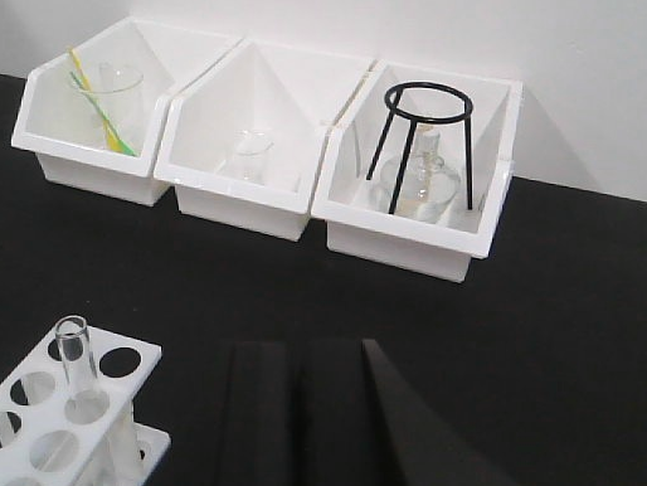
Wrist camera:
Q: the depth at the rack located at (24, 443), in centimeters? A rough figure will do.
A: Approx. 32 centimeters
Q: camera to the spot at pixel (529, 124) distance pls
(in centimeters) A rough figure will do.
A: Approx. 71 centimeters
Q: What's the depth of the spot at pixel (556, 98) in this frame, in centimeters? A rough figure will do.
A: Approx. 68 centimeters
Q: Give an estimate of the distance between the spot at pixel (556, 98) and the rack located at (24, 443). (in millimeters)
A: Approx. 602 millimeters
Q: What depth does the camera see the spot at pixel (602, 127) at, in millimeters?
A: Approx. 689 millimeters
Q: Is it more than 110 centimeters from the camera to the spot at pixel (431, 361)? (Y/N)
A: N
